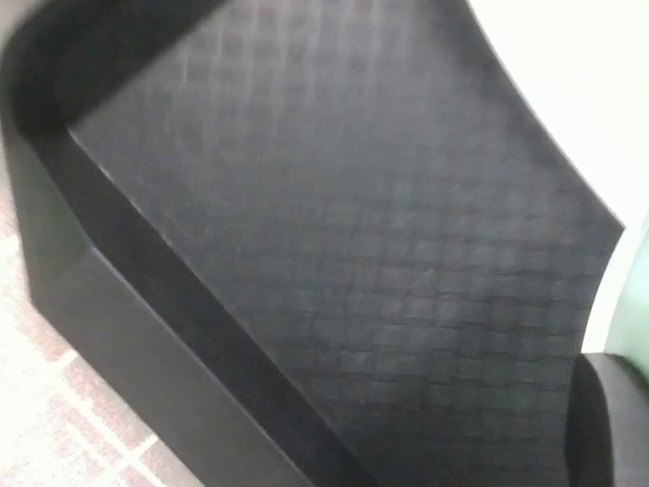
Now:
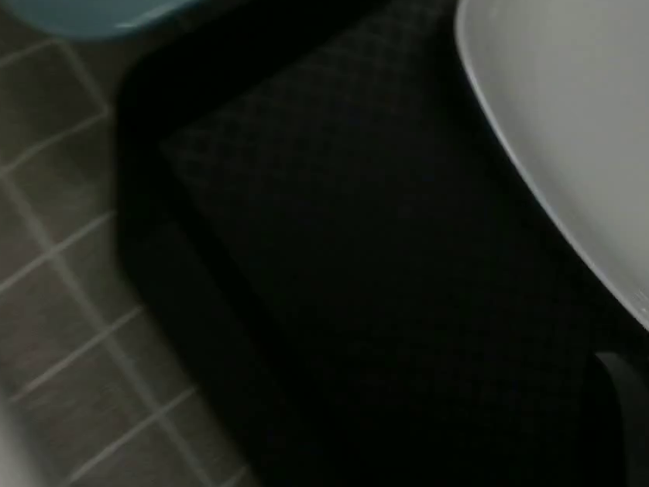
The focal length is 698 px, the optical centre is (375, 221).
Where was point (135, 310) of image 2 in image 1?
[73, 353]
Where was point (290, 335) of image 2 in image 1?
[271, 356]
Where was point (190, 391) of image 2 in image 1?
[154, 438]
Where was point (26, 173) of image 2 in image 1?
out of view
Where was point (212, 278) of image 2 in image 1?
[155, 311]
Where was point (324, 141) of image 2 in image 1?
[292, 106]
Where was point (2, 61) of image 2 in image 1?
out of view
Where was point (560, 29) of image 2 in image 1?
out of view
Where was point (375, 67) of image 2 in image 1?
out of view
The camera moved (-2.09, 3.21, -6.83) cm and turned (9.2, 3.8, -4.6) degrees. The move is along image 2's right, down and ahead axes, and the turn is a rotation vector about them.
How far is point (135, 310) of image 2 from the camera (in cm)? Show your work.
In image 1: (73, 353)
Lens distortion: small
Without the rotation = (73, 353) rotated by (-9.2, -3.8, 4.6) degrees = (-13, 451)
Shift in x = -13 - 135 = -148 px
Pixels from centre = -13 - 375 = -388 px
Depth = (focal length × move right - pixels from centre × move ahead) / shift = (698 × (-2.09) - (-388) × (-6.83)) / (-148) = (-1458.82 - 2650.04) / (-148) = -4108.86 / (-148) = 27.8 cm
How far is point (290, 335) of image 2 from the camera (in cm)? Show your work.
In image 1: (271, 356)
Lens distortion: small
Without the rotation = (271, 356) rotated by (-9.2, -3.8, 4.6) degrees = (201, 468)
Shift in y = 468 - 335 = 133 px
Pixels from centre = 468 - 221 = 247 px
Depth = (focal length × move down - pixels from centre × move ahead) / shift = (698 × 3.21 - 247 × (-6.83)) / 133 = (2240.58 - (-1687.01)) / 133 = 3927.59 / 133 = 29.5 cm
